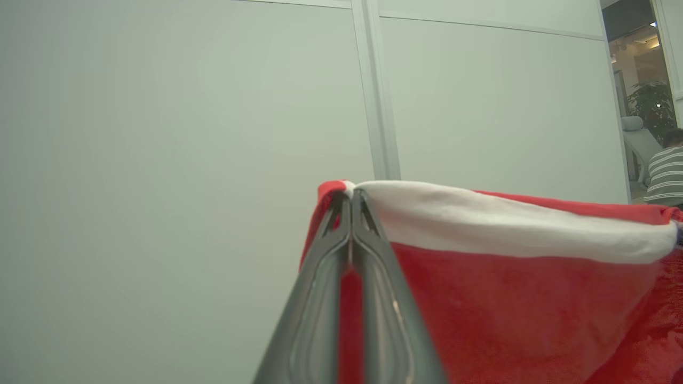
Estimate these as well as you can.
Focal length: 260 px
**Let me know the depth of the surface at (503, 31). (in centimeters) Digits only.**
73.3

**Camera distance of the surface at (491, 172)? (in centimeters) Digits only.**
75.6

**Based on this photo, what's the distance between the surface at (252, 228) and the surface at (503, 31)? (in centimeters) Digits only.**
86.4

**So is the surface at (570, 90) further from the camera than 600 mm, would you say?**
Yep

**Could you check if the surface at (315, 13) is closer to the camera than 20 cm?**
Nope

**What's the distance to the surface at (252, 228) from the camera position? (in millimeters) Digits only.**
537

